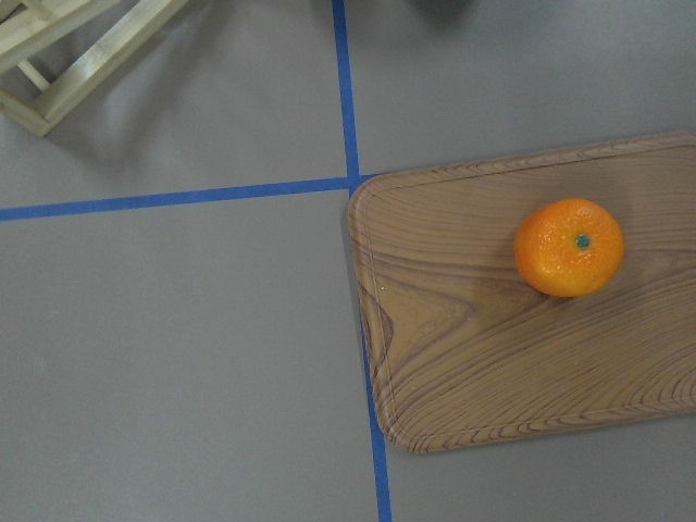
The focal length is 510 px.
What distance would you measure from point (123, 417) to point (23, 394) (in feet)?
0.27

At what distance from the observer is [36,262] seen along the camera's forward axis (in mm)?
412

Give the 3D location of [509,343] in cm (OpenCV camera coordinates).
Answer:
(12.4, 6.1, 39.0)

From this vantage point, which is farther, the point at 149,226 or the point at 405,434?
the point at 149,226

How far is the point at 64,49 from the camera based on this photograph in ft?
1.40

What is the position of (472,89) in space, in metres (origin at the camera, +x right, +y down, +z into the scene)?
(0.103, -0.144, 0.419)

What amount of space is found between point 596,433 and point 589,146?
22.6 centimetres

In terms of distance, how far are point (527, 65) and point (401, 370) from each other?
0.27m

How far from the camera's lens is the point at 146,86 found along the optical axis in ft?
1.39

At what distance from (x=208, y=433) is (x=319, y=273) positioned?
0.15 meters

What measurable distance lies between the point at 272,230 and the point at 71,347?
7.35 inches

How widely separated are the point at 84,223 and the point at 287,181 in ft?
0.56

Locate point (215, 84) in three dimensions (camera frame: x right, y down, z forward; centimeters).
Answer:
(-11.1, -15.0, 42.3)

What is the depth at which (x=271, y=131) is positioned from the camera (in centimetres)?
41.9

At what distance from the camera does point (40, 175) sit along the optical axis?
1.371 feet

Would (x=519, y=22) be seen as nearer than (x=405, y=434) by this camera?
No

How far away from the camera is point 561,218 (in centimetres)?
34.9

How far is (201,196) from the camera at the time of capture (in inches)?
16.34

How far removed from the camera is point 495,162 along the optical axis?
40.4cm

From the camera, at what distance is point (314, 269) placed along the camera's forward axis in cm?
40.8
